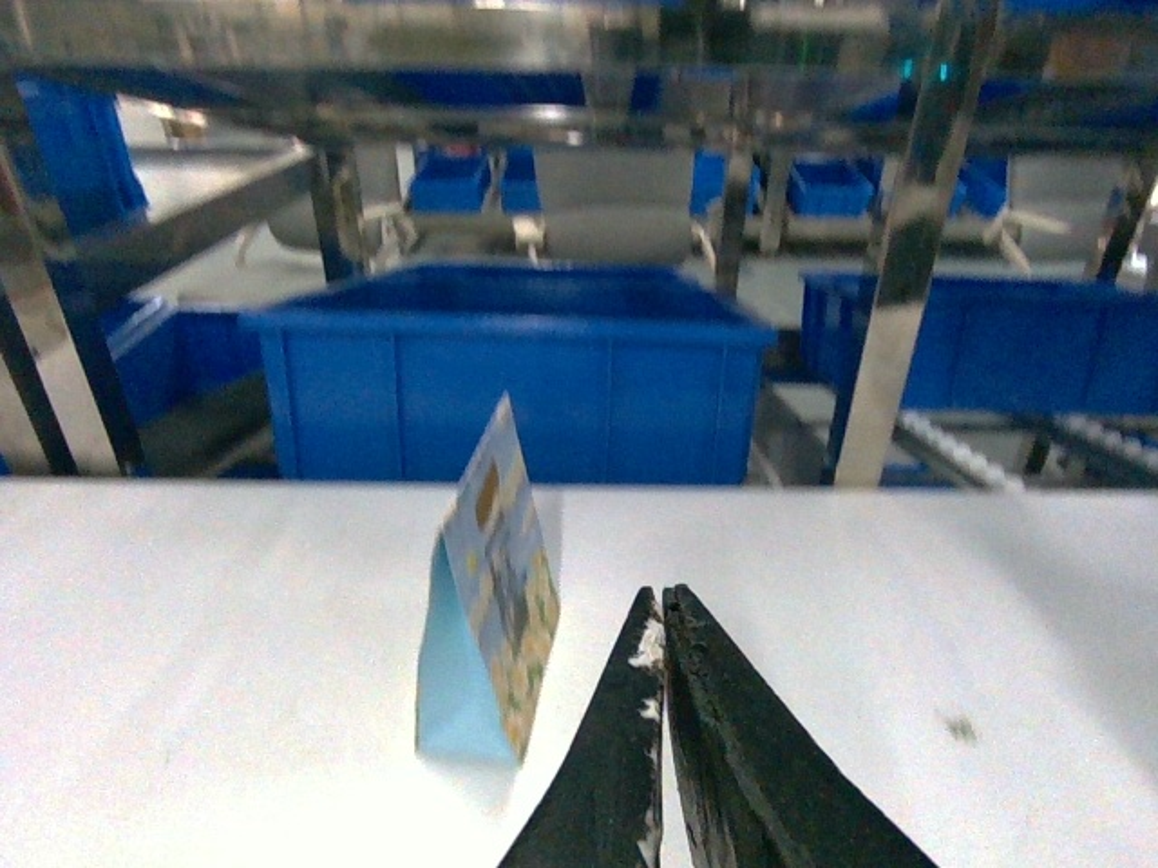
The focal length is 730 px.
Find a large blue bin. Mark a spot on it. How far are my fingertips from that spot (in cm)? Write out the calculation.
Where the fingertips would meet: at (663, 616), depth ~ 10.0 cm
Large blue bin: at (628, 369), depth ~ 64.2 cm
Forward = object depth - fingertip depth = 64.2 - 10.0 = 54.2 cm
Right of the fingertips ~ 1.7 cm
Down from the fingertips ~ -9.6 cm
Total distance = sqrt(forward**2 + right**2 + down**2) = sqrt(54.2**2 + 1.7**2 + (-9.6)**2) = 55.1 cm
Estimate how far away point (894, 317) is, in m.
0.54
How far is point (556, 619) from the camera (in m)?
0.47
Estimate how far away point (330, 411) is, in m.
0.66
